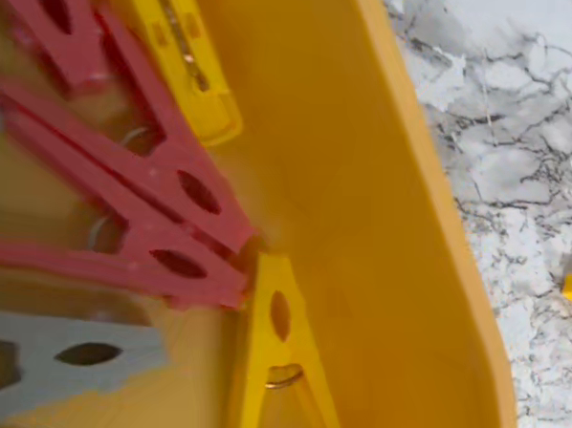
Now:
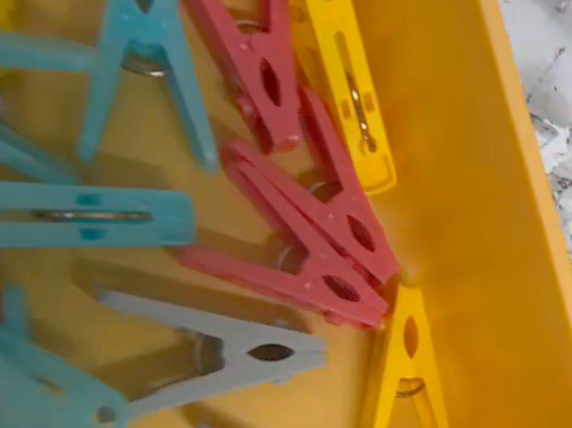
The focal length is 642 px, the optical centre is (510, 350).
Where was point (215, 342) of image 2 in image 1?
[7, 347]
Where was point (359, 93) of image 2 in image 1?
[176, 13]
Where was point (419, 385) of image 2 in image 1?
[296, 373]
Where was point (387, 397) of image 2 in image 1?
[255, 391]
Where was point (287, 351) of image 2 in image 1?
[112, 350]
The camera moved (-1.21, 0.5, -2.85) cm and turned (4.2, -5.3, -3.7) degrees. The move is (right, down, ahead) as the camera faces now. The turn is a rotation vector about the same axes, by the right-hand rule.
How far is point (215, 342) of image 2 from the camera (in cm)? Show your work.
In image 1: (7, 347)
Lens distortion: small
Without the rotation = (7, 347) rotated by (-4.2, 5.3, 3.7) degrees = (96, 364)
Disparity in x = 96 - 215 = -119 px
Pixels from centre = 96 - 510 = -414 px
Depth = (focal length * move right - pixels from centre * move ahead) / disparity = (642 * (-1.21) - (-414) * (-2.85)) / (-119) = (-776.82 - 1179.9) / (-119) = -1956.72 / (-119) = 16.4 cm
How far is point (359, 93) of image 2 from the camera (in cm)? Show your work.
In image 1: (176, 13)
Lens distortion: small, but non-square pixels can throw off triangulation
Estimated depth ≈ 17.8 cm
